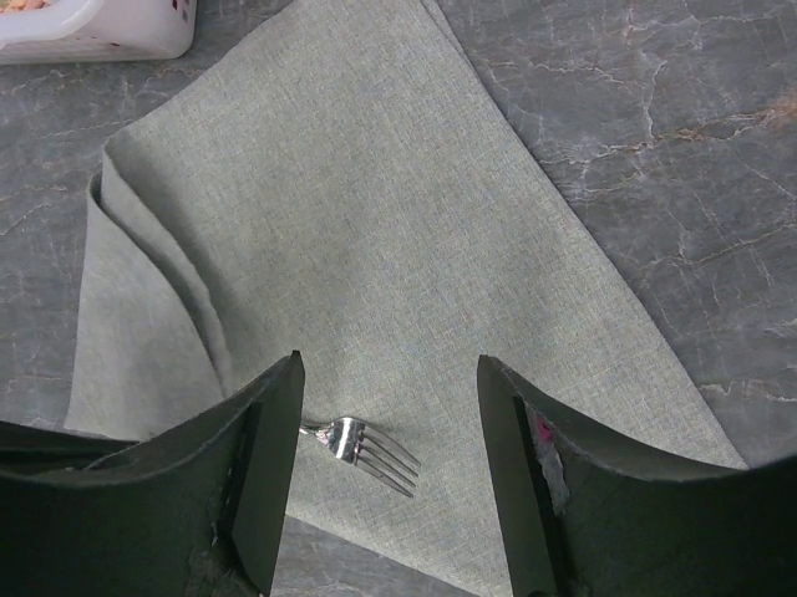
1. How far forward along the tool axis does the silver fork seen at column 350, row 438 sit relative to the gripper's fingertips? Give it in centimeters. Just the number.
4.4
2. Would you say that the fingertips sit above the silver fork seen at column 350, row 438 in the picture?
yes
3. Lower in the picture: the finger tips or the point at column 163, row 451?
the point at column 163, row 451
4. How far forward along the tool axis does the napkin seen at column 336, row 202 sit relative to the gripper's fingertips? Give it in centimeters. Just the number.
15.2
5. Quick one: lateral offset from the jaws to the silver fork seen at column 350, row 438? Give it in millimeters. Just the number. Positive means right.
-25
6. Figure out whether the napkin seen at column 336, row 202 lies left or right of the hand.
left
